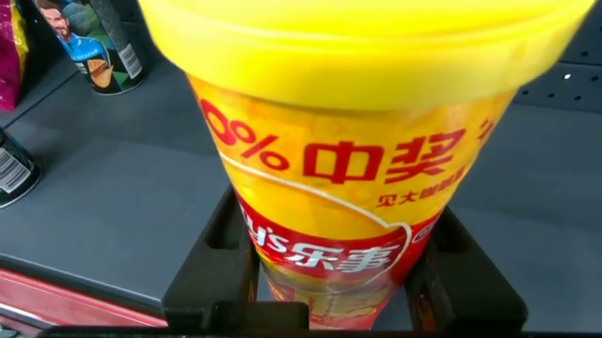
depth gap pixel (x=532, y=130) vs pixel (x=471, y=116) (m)	0.275
depth gap pixel (x=168, y=99) vs the can seen at (x=330, y=188) (m)	0.316
depth gap pixel (x=153, y=78) vs pixel (x=386, y=274) (m)	0.320
depth to pixel (x=426, y=221) (m)	0.067
distance from camera to pixel (x=308, y=100) (m)	0.040
